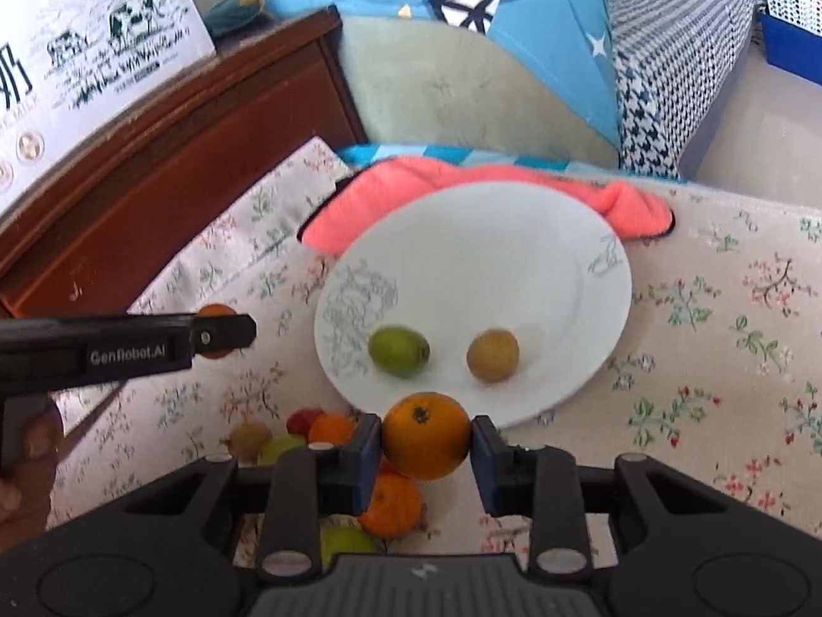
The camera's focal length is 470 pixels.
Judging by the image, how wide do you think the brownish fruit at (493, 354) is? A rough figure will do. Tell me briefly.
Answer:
I'd say 29 mm.
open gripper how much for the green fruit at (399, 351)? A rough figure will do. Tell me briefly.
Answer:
37 mm
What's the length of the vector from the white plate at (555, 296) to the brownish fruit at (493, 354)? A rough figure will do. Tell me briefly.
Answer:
Straight line: 66 mm.
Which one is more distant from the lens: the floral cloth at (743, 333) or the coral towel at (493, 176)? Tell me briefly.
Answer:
That's the coral towel.
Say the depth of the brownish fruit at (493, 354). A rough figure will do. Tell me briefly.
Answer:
Maybe 241 mm.
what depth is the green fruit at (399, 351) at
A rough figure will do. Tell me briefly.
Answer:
Depth: 258 mm.
